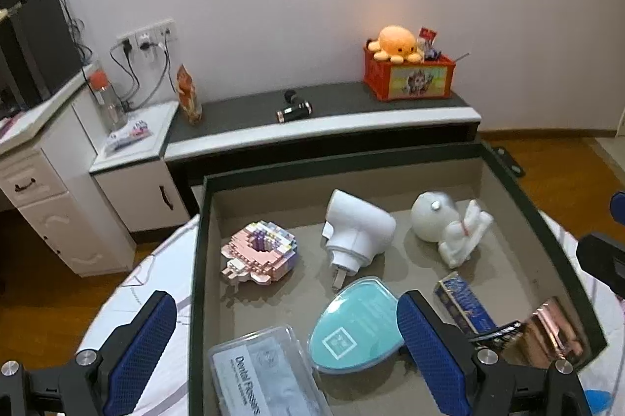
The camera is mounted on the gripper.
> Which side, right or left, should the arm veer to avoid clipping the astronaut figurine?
left
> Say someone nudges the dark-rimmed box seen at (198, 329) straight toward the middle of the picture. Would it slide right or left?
right
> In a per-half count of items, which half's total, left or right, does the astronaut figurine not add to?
left
